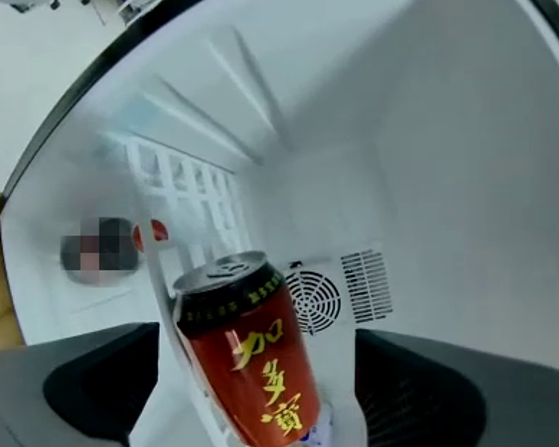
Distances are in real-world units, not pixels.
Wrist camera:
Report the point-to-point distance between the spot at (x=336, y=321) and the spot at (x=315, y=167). ~20.7 centimetres
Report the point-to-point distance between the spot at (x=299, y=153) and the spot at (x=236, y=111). ~14.1 centimetres
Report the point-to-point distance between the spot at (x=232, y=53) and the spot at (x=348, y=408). ~39.1 centimetres
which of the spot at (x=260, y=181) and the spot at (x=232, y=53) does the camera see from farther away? The spot at (x=260, y=181)
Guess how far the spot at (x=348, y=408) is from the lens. ~24.3 centimetres
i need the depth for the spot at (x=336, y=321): ~27.9 centimetres
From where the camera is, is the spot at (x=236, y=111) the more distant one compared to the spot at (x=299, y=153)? No
